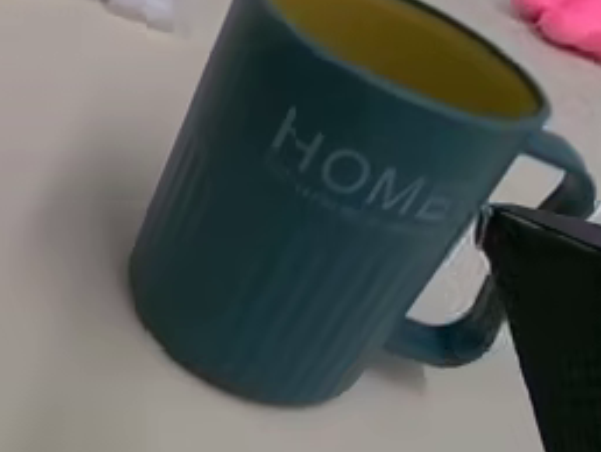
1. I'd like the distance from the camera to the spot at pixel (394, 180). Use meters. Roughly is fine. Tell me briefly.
Somewhere near 0.20 m.
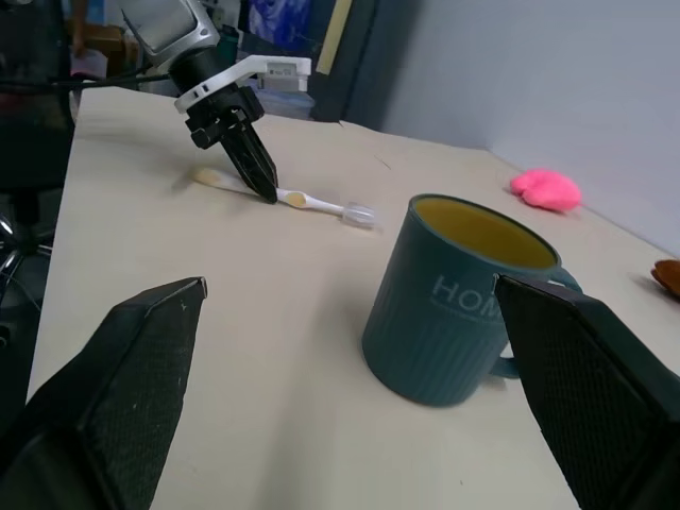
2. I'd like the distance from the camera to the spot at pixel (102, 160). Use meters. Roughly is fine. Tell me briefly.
Somewhere near 0.37 m.
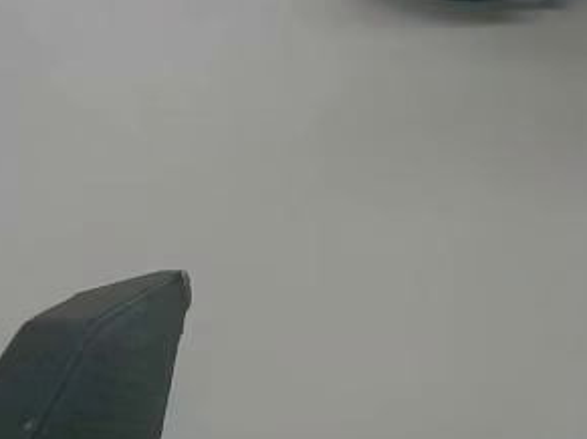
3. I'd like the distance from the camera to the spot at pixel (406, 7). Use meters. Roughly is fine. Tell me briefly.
Somewhere near 0.34 m.
